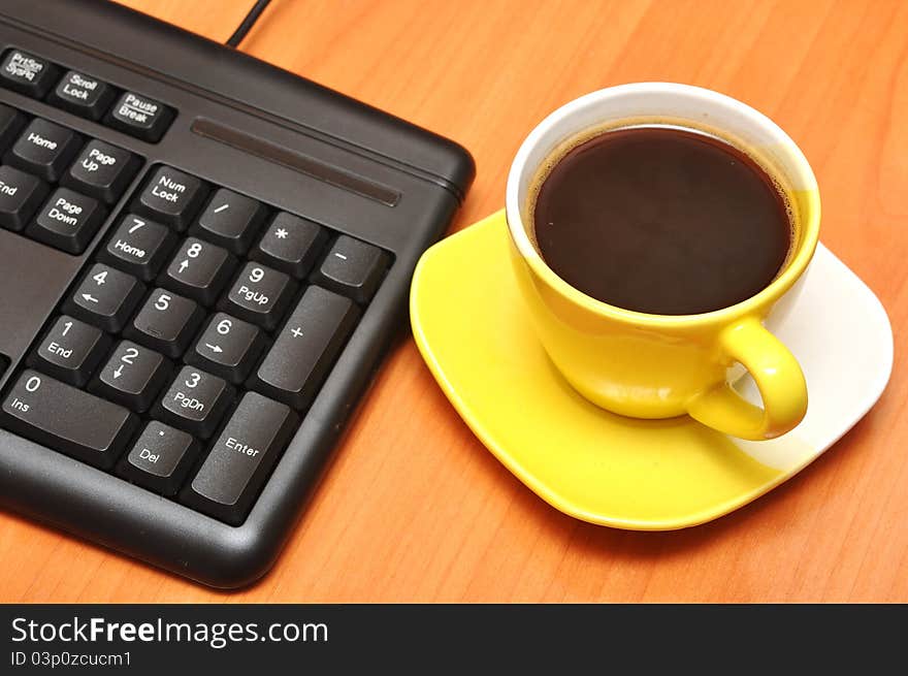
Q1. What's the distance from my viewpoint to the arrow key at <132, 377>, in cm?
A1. about 46.4 cm

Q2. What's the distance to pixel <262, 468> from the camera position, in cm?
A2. about 45.8 cm

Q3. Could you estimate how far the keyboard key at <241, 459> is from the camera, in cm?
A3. about 45.7 cm

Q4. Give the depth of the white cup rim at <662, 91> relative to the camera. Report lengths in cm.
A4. about 46.7 cm

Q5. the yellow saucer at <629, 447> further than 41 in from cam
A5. no

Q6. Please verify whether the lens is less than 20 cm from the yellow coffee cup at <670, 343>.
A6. no

